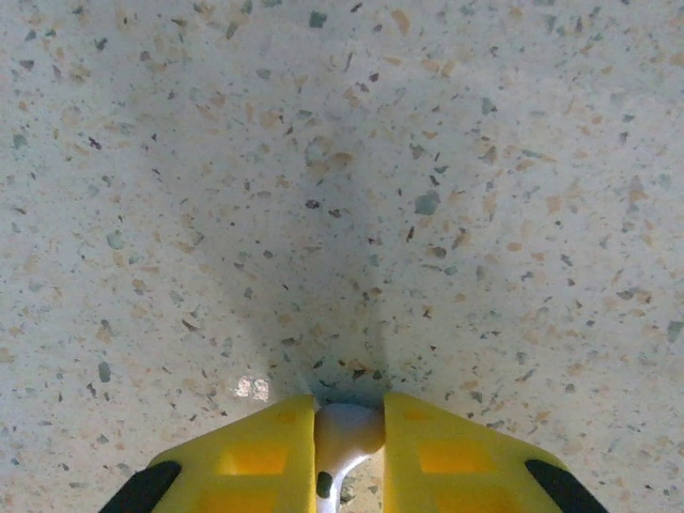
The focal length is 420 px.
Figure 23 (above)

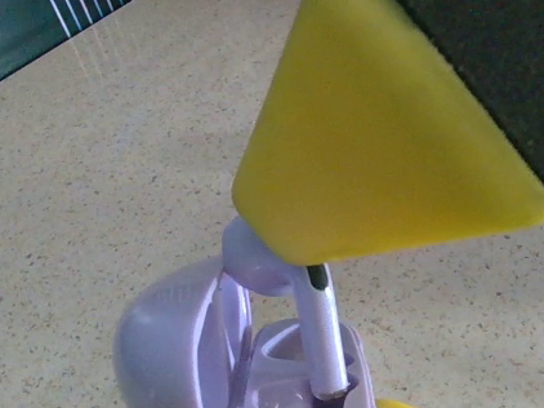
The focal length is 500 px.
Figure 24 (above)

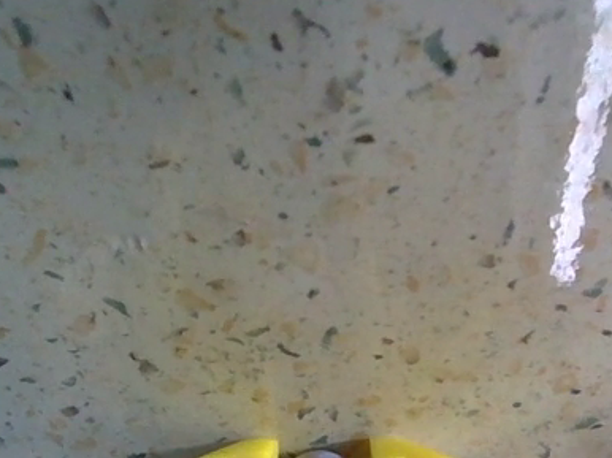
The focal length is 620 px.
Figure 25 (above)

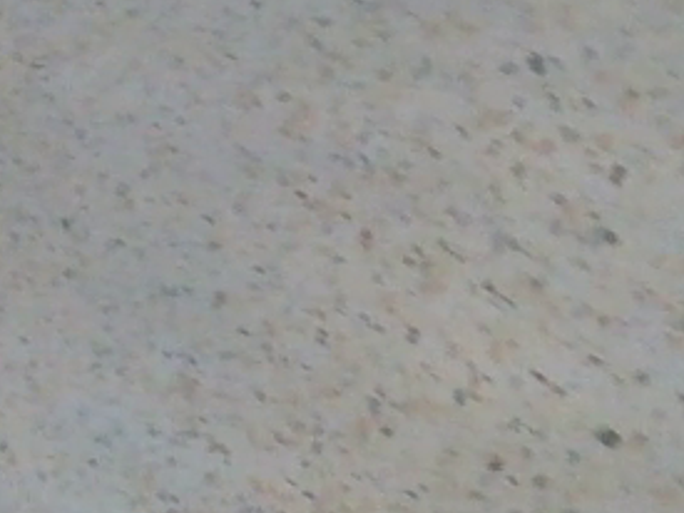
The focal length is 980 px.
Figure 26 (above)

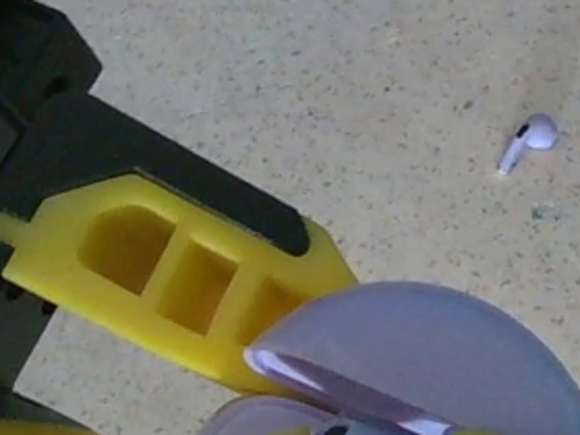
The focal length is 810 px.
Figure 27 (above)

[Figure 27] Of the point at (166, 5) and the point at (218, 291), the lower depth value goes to the point at (218, 291).
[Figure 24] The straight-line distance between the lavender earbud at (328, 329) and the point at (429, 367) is 21.4cm.
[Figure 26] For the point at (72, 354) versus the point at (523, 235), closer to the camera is the point at (523, 235).
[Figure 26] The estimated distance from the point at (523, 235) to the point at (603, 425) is 4.0cm.
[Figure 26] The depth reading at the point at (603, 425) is 18.7cm.
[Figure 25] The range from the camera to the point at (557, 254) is 7.0cm.
